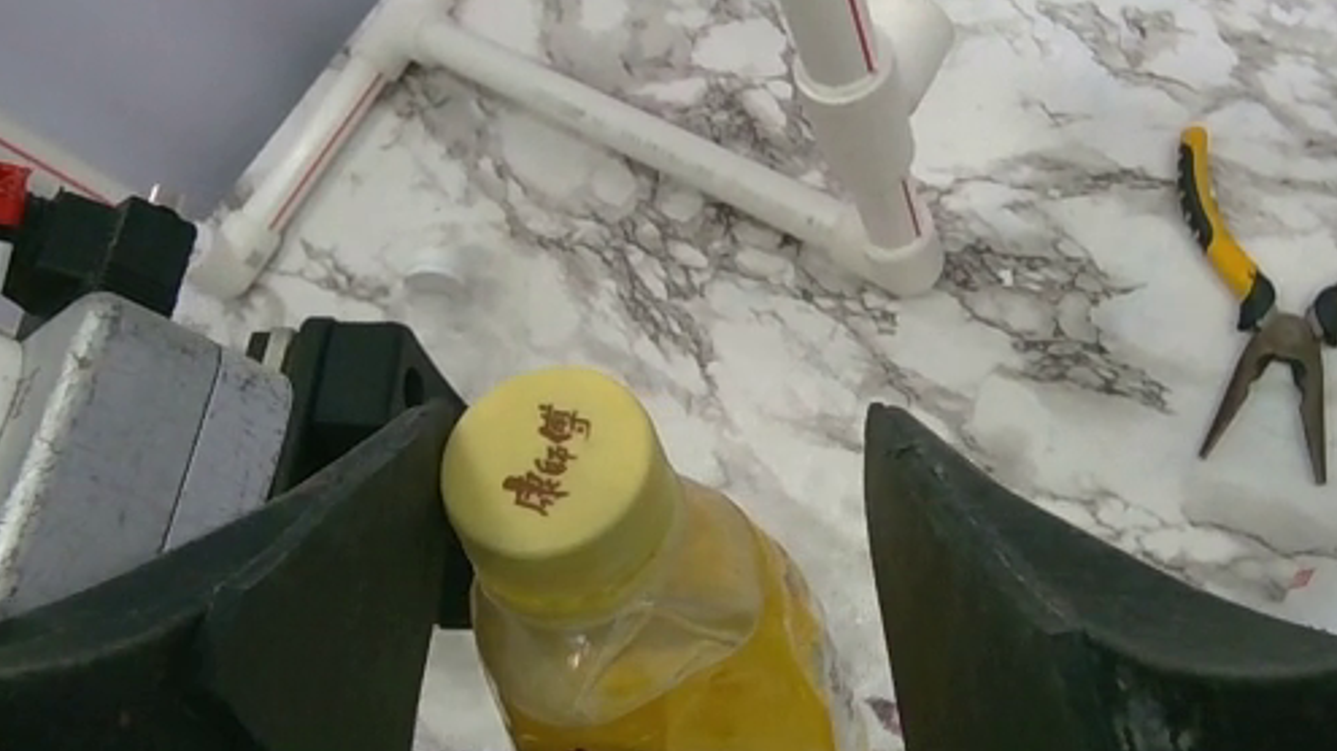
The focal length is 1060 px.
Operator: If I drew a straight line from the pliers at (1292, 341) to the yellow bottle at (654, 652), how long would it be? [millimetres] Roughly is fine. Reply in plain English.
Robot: approx 363 mm
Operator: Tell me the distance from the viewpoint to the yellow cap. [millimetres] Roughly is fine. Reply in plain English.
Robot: 134 mm or so.
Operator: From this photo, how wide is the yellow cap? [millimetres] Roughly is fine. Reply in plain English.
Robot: About 27 mm across.
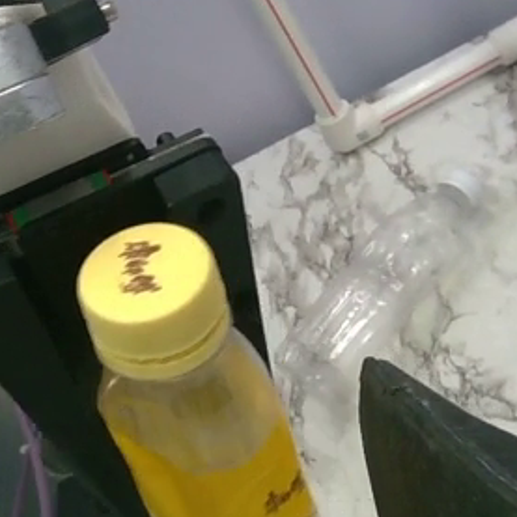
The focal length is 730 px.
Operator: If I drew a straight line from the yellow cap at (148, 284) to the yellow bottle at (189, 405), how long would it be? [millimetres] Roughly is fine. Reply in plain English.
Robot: approx 32 mm
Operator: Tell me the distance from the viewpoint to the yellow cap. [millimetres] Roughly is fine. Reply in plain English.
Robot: 150 mm or so.
